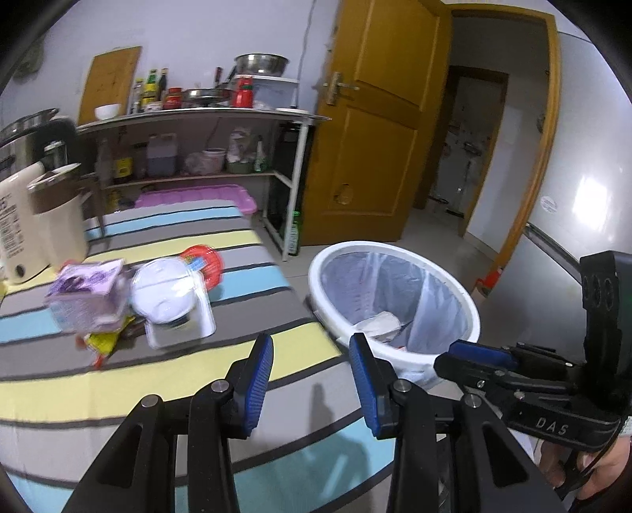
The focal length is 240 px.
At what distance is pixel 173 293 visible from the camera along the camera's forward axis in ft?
0.468

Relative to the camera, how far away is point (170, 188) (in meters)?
1.029

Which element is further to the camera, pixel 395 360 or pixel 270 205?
pixel 270 205

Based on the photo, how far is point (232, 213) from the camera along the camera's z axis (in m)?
0.415

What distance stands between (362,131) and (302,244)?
717 millimetres

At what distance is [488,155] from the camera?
1.679 metres

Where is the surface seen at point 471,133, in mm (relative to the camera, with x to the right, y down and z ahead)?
(2255, -2003, 2442)

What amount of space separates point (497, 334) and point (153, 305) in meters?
0.889

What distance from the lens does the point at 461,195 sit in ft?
9.847

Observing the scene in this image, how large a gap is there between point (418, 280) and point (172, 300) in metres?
0.370

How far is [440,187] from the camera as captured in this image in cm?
277.1

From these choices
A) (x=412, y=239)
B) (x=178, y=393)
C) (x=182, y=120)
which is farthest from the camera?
(x=412, y=239)

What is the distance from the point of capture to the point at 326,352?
210mm

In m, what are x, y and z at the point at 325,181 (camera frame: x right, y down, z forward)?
(0.069, -0.492, 1.203)

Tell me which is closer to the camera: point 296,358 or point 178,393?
point 178,393

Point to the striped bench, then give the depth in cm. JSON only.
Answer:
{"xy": [191, 377], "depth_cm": 16.0}

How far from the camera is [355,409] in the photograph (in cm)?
16.6

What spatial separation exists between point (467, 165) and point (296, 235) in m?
3.155
